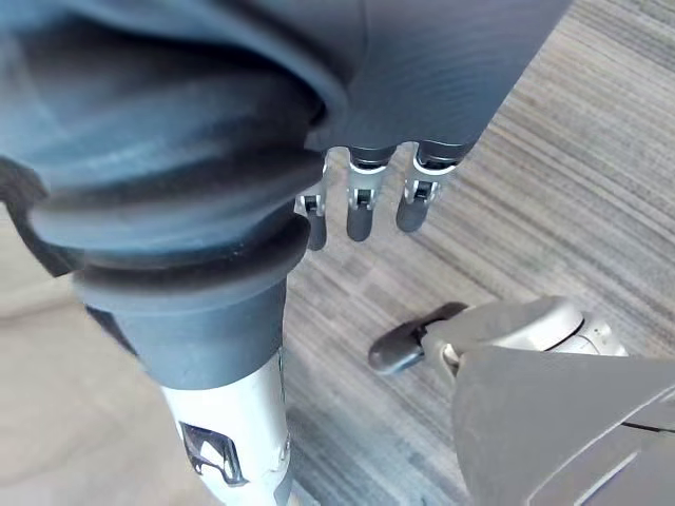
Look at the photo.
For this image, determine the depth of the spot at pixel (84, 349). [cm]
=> 42.4
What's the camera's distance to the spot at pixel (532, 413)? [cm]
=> 15.1
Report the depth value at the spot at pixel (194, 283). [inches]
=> 2.1
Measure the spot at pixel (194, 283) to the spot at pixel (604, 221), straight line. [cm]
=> 63.6
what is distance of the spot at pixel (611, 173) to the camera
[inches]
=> 19.3
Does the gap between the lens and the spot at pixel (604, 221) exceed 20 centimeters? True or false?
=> True
